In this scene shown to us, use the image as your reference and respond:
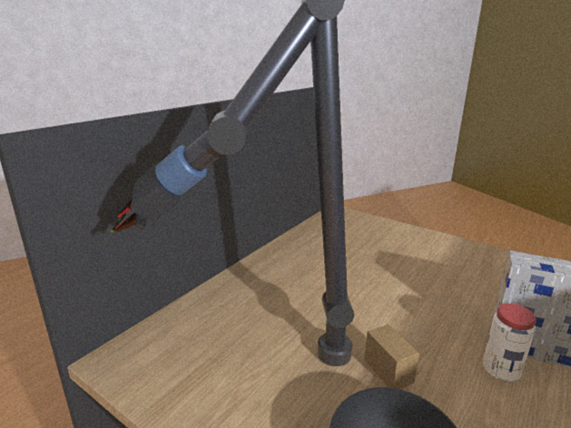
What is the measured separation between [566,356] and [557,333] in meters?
0.05

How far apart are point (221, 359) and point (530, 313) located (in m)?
0.58

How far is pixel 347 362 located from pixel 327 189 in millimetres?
356

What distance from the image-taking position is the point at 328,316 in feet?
2.38

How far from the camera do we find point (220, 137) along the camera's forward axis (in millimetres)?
534

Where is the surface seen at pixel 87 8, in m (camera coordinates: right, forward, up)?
(-1.143, 2.282, 1.188)

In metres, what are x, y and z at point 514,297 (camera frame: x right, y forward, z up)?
(0.439, 0.763, -0.161)

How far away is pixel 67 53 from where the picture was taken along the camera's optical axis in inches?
91.45

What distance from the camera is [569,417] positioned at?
2.202ft

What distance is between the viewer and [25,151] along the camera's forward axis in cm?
61.9

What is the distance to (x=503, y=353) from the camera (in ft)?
2.35

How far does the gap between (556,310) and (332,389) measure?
0.44 m

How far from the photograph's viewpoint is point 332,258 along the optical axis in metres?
0.69

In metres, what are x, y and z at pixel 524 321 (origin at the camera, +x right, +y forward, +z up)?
(0.414, 0.691, -0.187)

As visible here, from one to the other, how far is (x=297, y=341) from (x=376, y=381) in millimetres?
178

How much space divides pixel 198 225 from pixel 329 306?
40.2 centimetres

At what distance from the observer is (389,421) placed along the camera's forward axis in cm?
63.1

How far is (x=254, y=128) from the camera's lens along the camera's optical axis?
1.05m
